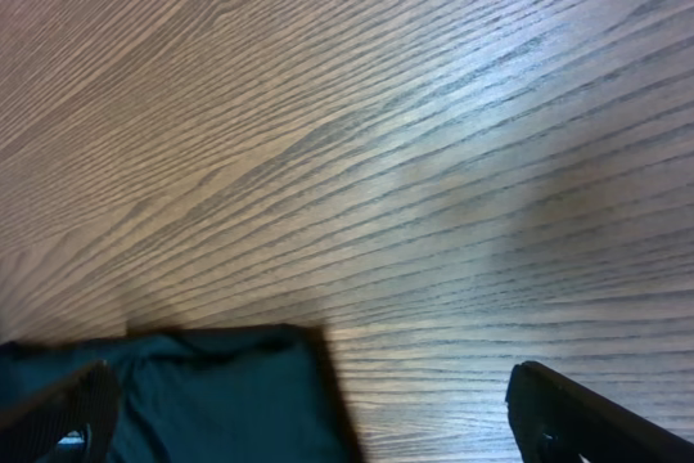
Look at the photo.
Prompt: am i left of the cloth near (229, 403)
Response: No

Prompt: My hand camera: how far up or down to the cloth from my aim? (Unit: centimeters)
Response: down: 16.2

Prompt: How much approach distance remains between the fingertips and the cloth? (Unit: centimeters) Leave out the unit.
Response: 14.4

